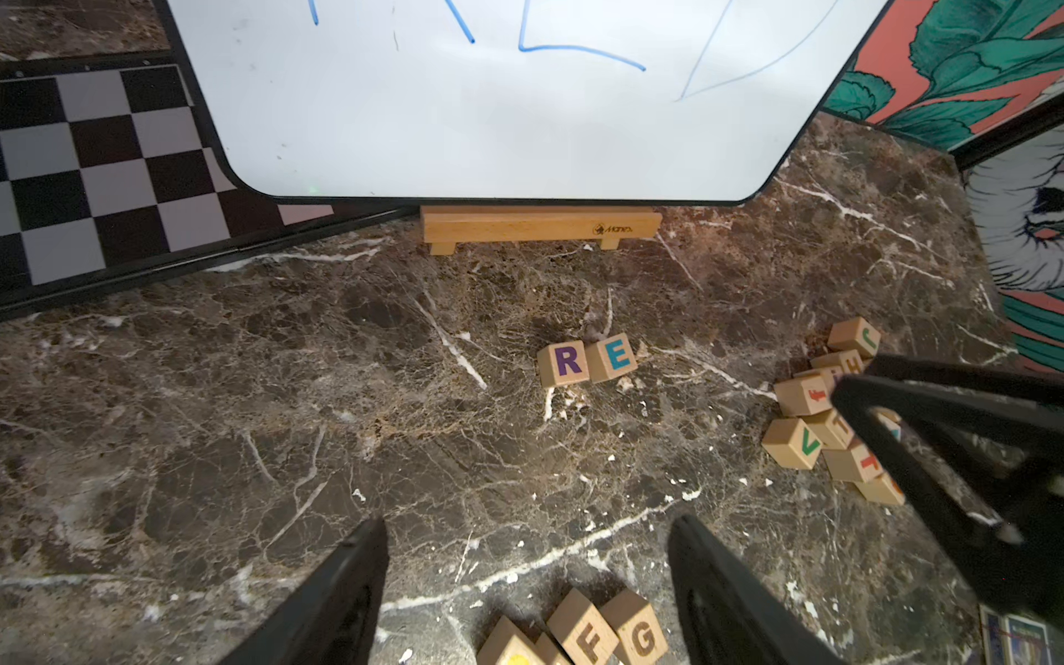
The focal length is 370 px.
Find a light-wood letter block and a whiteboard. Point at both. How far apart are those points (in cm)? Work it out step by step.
Light-wood letter block: at (629, 617), depth ≈ 25.1 cm
Whiteboard: at (526, 100), depth ≈ 23.0 cm
Gap across the image ≈ 32.2 cm
Depth gap = 25.1 - 23.0 = 2.1 cm
Straight-line distance = √(gap across the image² + depth gap²) = √(32.2² + 2.1²) = 32.3 cm
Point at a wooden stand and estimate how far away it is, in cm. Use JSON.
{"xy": [456, 225], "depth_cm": 25.4}
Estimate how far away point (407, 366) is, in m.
0.278
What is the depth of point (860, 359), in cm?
37.6
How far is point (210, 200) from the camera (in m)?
0.240
